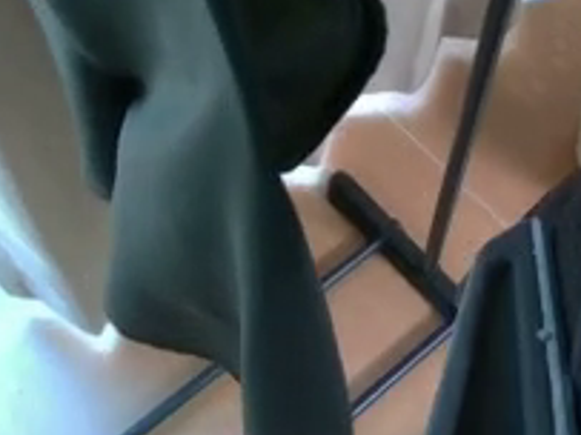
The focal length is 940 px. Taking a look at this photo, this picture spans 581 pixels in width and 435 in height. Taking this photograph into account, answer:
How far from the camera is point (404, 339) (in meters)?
1.311

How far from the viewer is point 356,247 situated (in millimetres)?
1392

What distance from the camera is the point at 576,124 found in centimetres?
149.6

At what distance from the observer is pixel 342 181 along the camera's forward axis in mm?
1435

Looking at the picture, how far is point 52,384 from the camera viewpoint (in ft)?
4.305

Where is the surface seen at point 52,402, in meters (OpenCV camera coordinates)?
(-0.307, 0.249, 1.300)

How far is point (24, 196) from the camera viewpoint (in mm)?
952

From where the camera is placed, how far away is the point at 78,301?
115.3cm

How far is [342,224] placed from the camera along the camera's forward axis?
1.415 m

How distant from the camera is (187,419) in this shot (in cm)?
127.1
